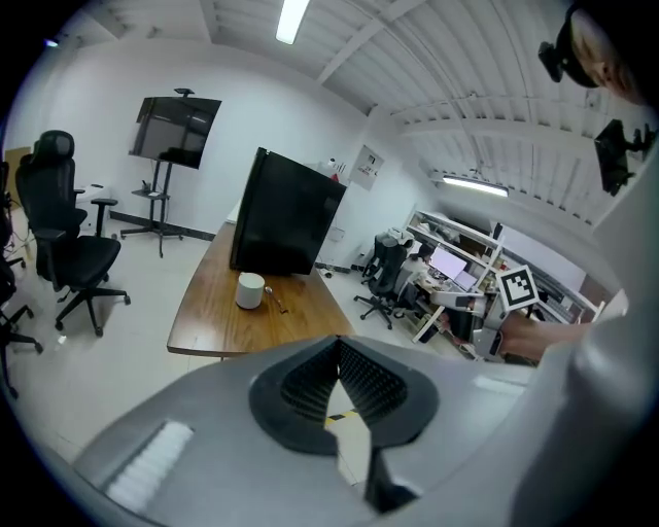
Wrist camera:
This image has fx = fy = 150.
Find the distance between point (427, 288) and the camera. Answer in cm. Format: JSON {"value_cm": 177.3}
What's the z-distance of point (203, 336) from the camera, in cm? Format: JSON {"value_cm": 30.8}
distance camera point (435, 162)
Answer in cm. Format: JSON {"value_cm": 263.4}
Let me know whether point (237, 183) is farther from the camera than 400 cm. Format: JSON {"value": false}
